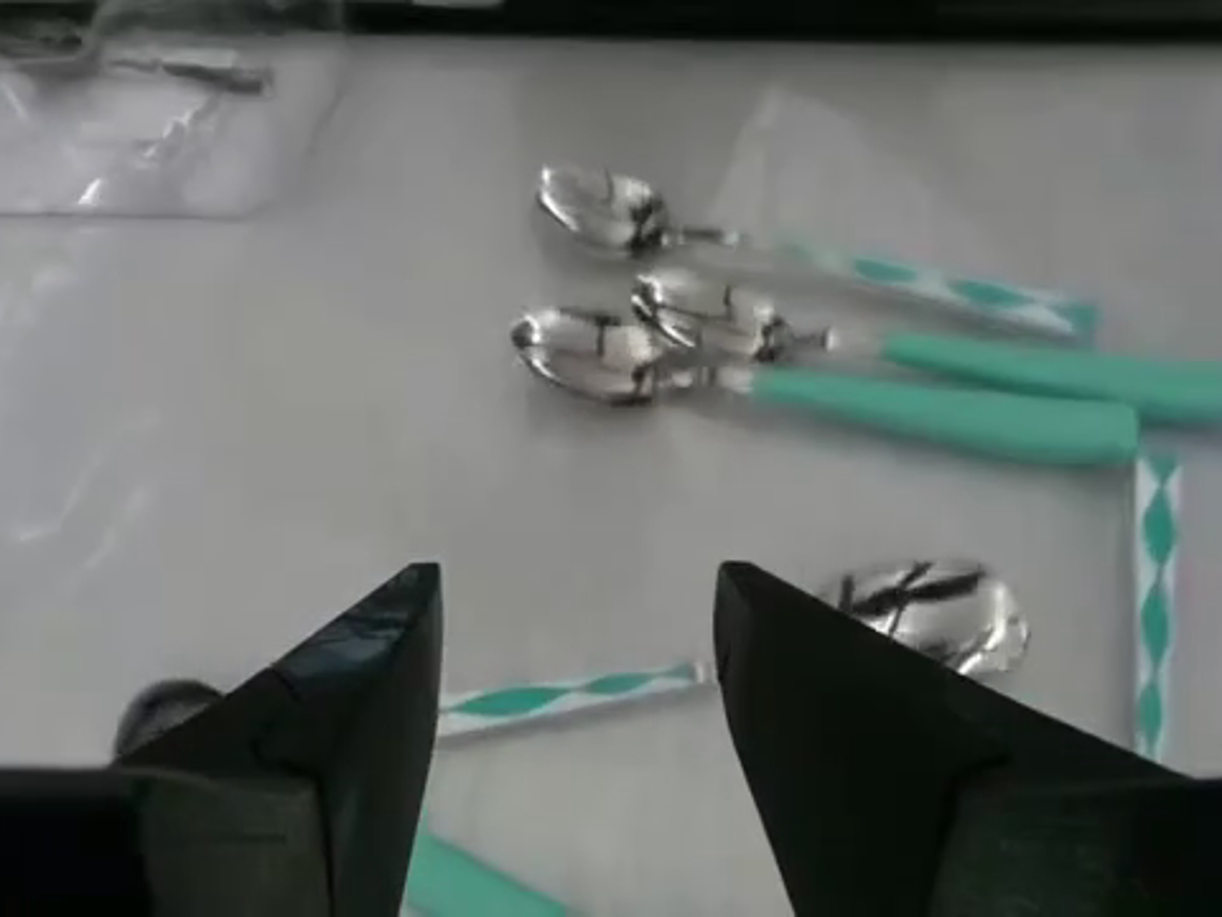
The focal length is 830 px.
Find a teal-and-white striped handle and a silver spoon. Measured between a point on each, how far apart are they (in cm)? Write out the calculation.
Teal-and-white striped handle: at (1045, 314), depth ~ 26.7 cm
Silver spoon: at (604, 205), depth ~ 32.2 cm
Offset in the image plane ~ 14.6 cm
Depth offset = 32.2 - 26.7 = 5.5 cm
Straight-line distance = sqrt(offset in the image plane**2 + depth offset**2) = sqrt(14.6**2 + 5.5**2) = 15.6 cm
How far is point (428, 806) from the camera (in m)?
0.22
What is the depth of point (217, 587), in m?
0.27
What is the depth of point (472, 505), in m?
0.27
